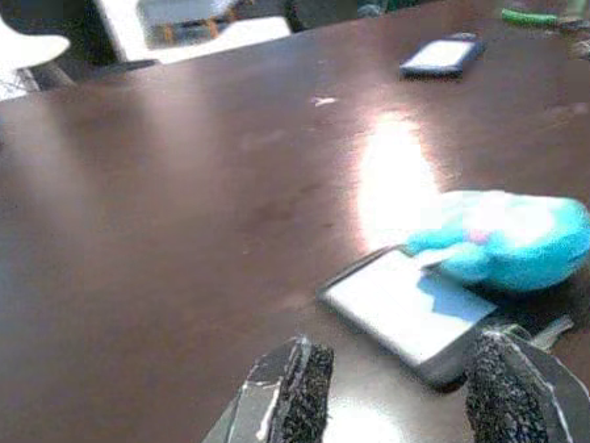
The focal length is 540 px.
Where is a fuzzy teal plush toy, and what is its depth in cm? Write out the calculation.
Position in the image: (510, 242)
Opposite edges: (415, 231), (589, 250)
Size in pixels = √((589 − 415)² + (250 − 231)²) = 175 px
Real size ≈ 9.3 cm
Depth = focal length × real size / size in pixels = 540 × 9.3 / 175 = 28.7 cm
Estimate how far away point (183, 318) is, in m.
0.316
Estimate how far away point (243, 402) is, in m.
0.082
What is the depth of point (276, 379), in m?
0.089
